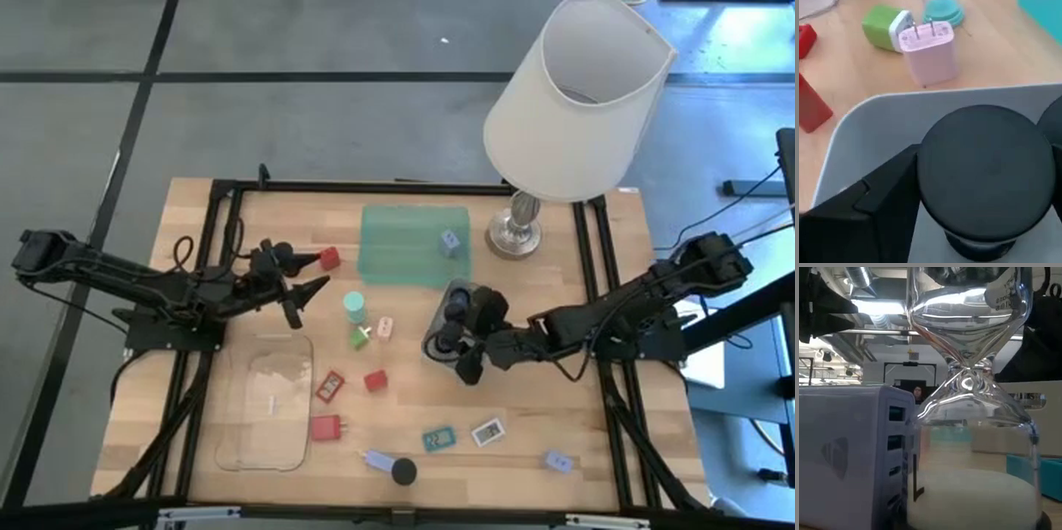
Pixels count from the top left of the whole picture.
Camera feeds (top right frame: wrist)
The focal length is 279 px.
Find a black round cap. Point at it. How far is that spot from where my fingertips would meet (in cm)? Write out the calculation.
Where the fingertips would meet: pixel (986, 157), depth ≈ 10.9 cm
Black round cap: pixel (985, 170), depth ≈ 8.5 cm
Ahead = object depth − fingertip depth = 8.5 − 10.9 = -2.4 cm
Right of the fingertips ≈ -0.3 cm
Down from the fingertips ≈ 0.0 cm
Distance = √(ahead² + right² + down²) = √((-2.4)² + (-0.3)² + 0.0²) = 2.4 cm
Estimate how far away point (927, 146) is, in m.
0.090
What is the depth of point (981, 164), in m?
0.086
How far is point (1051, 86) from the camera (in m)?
0.134
